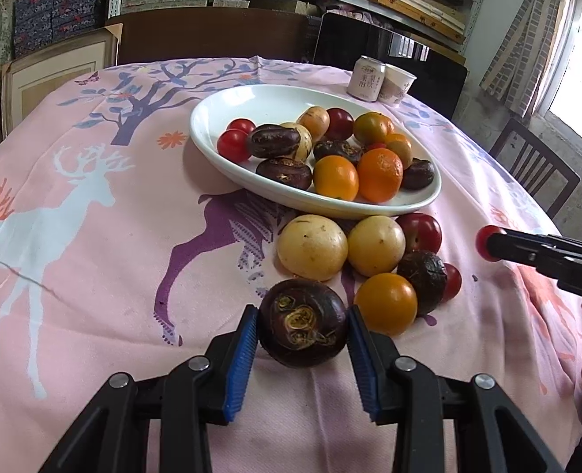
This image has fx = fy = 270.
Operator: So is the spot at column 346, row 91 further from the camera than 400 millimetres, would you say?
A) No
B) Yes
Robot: B
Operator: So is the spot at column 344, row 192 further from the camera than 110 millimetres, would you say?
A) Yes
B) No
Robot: A
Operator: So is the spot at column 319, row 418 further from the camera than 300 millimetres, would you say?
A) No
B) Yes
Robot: A
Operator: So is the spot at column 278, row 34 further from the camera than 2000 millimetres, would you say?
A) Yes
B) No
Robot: B
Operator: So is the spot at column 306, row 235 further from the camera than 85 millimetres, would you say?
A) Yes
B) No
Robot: A
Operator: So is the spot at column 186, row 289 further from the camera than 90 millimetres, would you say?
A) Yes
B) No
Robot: A
